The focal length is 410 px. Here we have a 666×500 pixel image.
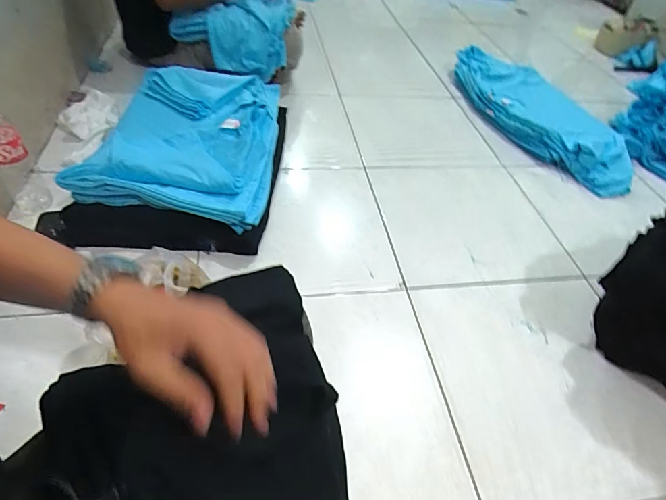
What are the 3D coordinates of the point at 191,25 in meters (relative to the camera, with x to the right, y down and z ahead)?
(-0.374, -0.593, 1.074)

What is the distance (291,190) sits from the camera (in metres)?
0.97

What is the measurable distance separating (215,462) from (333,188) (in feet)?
2.25

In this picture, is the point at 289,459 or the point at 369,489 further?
the point at 369,489

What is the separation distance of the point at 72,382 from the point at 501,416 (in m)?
0.59

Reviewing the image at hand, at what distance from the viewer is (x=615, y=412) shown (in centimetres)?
65.5

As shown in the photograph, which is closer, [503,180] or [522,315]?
[522,315]

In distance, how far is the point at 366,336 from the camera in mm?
712

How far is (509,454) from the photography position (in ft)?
1.96

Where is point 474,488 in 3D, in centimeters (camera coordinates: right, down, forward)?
(19.6, 32.9, 56.2)

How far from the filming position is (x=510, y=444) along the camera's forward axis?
23.96 inches

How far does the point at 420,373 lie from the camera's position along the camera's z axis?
0.67 meters

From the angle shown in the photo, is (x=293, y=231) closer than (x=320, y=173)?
Yes

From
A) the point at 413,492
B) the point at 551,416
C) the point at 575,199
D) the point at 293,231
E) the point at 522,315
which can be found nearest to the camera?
the point at 413,492

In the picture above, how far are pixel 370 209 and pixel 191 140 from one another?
0.41m

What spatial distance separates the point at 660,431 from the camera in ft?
2.08

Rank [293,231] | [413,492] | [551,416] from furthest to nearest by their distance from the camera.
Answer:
[293,231], [551,416], [413,492]

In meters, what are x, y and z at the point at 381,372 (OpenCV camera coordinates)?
(0.080, 0.201, 0.667)

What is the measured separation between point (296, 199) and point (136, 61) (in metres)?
0.79

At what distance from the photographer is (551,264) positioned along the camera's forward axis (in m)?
0.87

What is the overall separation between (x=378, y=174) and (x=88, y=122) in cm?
72.9

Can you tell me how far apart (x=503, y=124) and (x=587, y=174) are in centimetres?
26.7

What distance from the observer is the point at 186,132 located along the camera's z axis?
90.7cm
